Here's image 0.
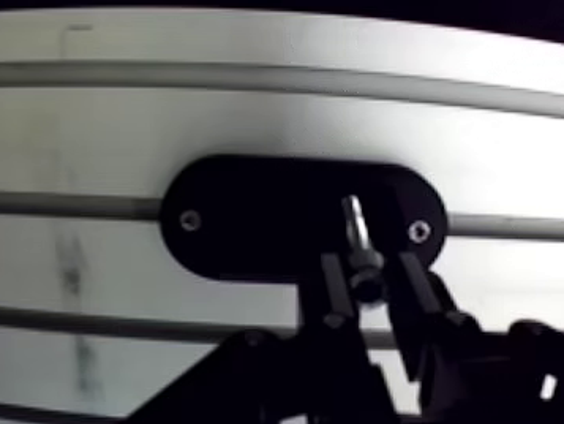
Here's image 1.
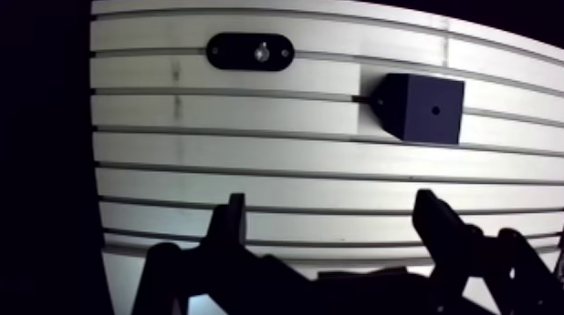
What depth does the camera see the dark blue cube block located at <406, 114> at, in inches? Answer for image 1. 14.3 inches.
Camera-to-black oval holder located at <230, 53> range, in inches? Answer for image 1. 15.6 inches.
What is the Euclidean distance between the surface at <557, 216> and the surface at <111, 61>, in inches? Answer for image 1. 30.1 inches.
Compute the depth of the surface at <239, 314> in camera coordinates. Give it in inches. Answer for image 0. 9.2 inches.
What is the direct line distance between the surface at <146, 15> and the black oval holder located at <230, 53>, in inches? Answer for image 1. 5.0 inches.
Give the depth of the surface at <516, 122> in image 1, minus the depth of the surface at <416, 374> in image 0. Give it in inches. 11.5 inches.
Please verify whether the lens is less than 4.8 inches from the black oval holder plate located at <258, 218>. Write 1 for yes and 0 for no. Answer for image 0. 0
